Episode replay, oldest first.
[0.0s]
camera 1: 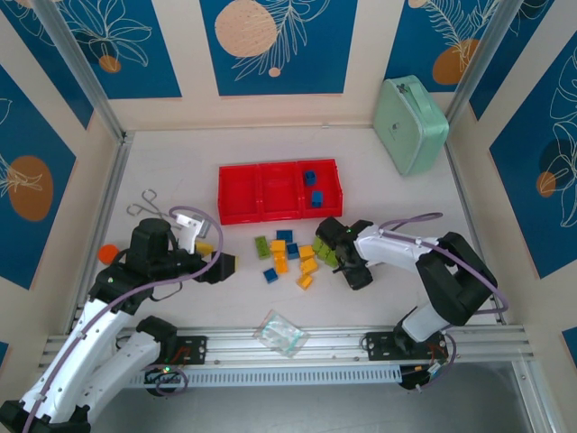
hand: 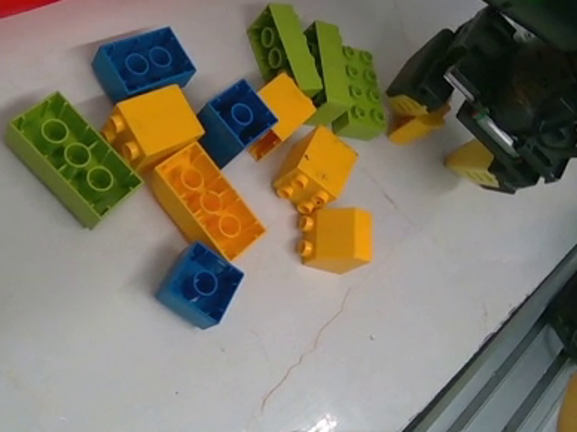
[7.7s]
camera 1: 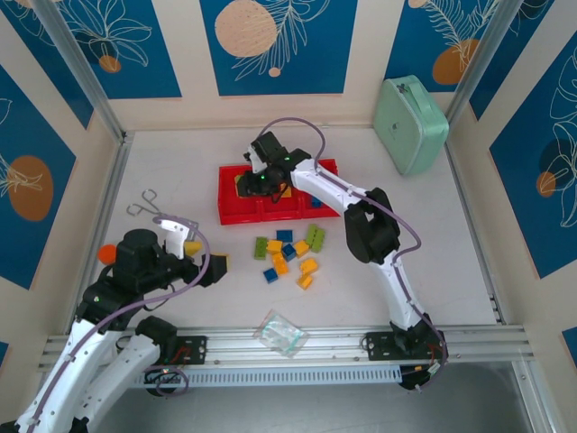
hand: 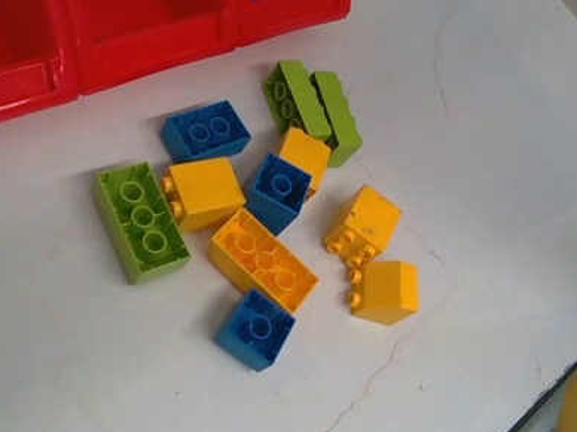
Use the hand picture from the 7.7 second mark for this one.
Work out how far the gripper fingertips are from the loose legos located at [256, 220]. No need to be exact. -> 10 inches
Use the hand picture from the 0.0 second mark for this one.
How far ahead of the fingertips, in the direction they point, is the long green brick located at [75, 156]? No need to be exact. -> 8 inches
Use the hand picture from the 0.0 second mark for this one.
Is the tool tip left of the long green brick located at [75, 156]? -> No
